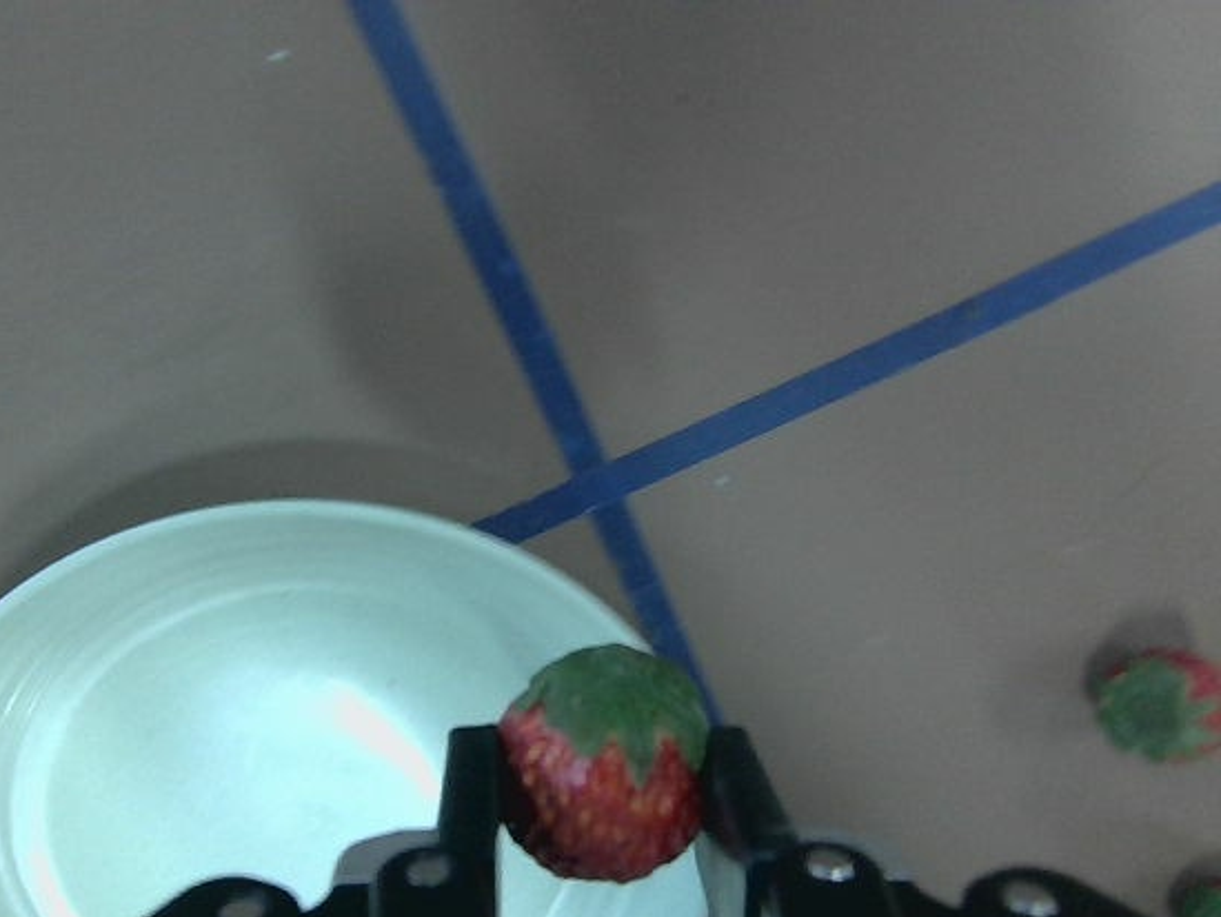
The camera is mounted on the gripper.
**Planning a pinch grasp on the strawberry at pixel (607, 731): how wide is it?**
1.0 inches

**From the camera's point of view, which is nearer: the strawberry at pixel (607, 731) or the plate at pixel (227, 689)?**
the strawberry

